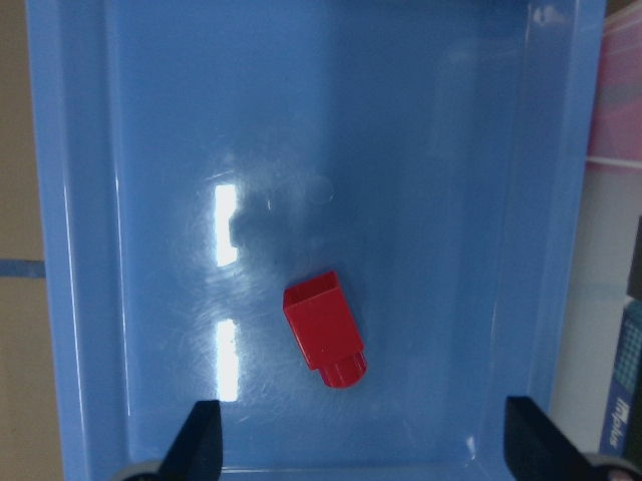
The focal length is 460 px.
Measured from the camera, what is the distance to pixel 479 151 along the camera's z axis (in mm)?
220

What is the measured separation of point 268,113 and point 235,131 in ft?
0.056

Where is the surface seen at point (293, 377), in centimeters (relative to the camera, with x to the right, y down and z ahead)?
(-1.6, 7.0, 23.7)

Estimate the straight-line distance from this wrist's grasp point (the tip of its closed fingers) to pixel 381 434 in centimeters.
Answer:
10.4

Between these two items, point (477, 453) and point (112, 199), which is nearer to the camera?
point (112, 199)

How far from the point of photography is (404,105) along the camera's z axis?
0.213 meters

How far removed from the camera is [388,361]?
0.242 meters

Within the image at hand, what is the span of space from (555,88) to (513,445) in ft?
0.504

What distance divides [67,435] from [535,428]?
203 millimetres

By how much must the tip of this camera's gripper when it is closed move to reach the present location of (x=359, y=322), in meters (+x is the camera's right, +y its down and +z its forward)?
(0.005, -0.017, 0.074)

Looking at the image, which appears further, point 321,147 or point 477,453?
point 477,453

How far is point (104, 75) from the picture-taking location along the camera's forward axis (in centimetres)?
19.8

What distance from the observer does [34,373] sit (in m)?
0.233

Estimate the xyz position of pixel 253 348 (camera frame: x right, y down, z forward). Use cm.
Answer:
(-3.6, 5.5, 23.3)

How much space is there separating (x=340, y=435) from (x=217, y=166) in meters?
0.154

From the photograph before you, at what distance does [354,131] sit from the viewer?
21.3 cm

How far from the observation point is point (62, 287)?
0.666 ft

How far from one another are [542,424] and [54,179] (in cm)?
19.9

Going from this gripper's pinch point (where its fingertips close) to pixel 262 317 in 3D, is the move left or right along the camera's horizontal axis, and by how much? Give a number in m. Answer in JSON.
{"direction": "left", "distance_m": 0.043}

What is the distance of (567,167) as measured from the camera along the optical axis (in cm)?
20.9

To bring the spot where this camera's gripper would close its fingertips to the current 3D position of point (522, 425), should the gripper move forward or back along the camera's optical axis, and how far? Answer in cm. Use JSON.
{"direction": "back", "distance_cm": 2.9}

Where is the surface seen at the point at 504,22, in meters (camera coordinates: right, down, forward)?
(0.082, -0.100, 0.214)

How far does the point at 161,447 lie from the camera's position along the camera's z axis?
9.39 inches

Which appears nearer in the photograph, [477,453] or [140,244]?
[140,244]

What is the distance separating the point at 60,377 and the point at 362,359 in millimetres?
140
